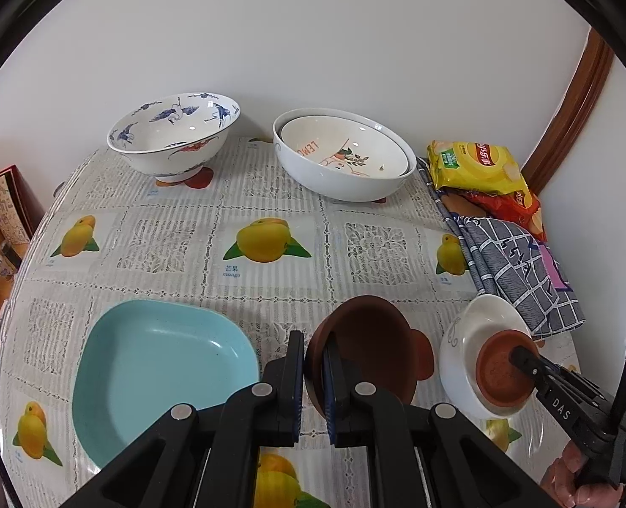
> I want to know how far the terracotta bowl located at (503,374) is from the camera.
Options: 28.4 centimeters | 5.8 centimeters | 9.8 centimeters | 16.7 centimeters
16.7 centimeters
> checking depth order, the light blue square plate located at (159,368) or the blue-patterned bowl located at (173,129) nearer the camera?
Options: the blue-patterned bowl | the light blue square plate
the light blue square plate
> What's the straight distance from the light blue square plate located at (159,368) over to the dark brown bowl located at (372,349)?
Options: 10.7 centimeters | 16.5 centimeters
16.5 centimeters
> Tell me: the white bowl located at (463,359) or the folded checked cloth located at (522,267), which is nearer the camera?
Options: the folded checked cloth | the white bowl
the white bowl
